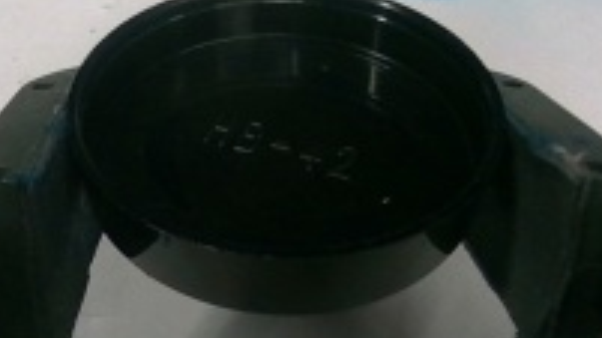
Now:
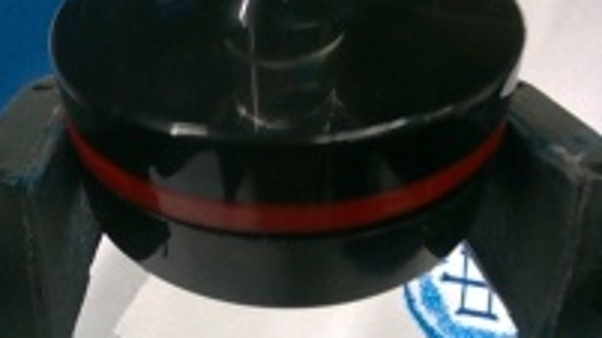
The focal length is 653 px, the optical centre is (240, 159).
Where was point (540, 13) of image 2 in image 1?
out of view
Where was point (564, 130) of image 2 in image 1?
on the gripper
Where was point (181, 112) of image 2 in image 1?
moved
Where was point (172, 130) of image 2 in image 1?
moved
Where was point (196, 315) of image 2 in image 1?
out of view
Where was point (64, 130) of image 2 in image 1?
on the gripper
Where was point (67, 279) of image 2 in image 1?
on the gripper
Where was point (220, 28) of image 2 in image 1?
moved
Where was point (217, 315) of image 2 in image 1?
out of view
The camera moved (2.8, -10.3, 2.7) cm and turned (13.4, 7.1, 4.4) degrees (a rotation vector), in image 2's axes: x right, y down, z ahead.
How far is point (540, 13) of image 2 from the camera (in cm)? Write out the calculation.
Same point in image 1: out of view, so can't triangulate
Depth ≈ 21.4 cm
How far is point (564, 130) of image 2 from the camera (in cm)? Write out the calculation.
Same point in image 1: it moves with the camera, so can't triangulate
Depth ≈ 8.3 cm
